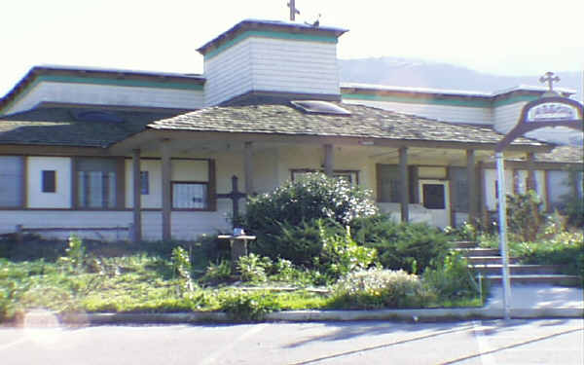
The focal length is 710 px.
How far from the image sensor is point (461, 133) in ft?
65.9

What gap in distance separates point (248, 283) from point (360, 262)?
7.08 ft

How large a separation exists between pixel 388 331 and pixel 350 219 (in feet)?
19.0

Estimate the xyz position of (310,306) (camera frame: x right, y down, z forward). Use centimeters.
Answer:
(28, 190, 1094)

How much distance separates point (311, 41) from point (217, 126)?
7.30 m

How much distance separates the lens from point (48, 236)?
61.4 feet

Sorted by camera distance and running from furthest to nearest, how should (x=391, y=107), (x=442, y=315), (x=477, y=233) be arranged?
1. (x=391, y=107)
2. (x=477, y=233)
3. (x=442, y=315)

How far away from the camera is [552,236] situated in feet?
59.7

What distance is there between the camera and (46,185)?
762 inches

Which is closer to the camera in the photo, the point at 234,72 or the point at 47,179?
the point at 47,179

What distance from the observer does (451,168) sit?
78.3 ft

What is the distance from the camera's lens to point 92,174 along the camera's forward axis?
19.9m

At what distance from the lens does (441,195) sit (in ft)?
77.8

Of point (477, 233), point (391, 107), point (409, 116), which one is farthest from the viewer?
point (391, 107)

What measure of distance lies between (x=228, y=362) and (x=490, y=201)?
1864 centimetres

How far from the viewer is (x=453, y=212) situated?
2364 centimetres

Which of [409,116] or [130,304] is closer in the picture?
[130,304]

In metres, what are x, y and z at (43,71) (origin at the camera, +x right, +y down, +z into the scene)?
(-7.98, -3.56, 22.86)

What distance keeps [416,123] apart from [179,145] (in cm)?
681

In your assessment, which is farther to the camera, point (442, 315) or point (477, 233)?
point (477, 233)

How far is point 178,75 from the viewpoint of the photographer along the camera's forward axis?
23.9 metres

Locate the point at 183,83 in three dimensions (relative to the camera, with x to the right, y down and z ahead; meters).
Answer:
(-3.68, -3.36, 24.14)

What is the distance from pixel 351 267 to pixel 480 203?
12.1 m
